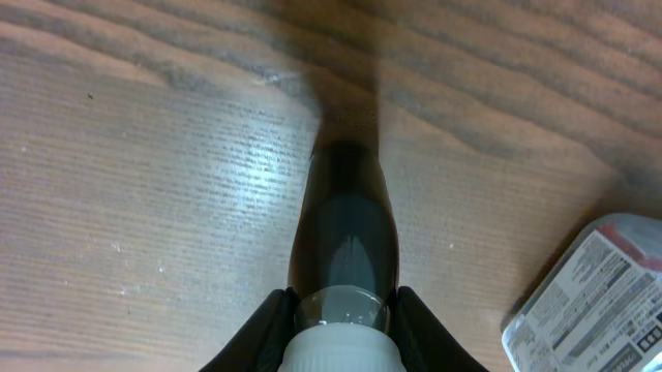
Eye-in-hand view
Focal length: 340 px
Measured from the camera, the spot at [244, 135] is 15cm away.
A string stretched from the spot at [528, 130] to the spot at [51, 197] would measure 23cm.
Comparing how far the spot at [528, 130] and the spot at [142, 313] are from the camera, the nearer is the spot at [528, 130].
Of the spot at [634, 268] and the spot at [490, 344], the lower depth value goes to the spot at [634, 268].
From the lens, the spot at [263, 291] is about 19cm away.
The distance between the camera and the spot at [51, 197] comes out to 16cm.
